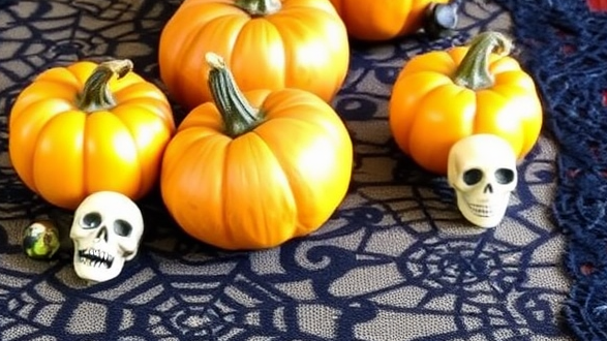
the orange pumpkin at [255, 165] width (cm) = 8.8
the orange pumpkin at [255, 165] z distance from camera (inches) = 38.5
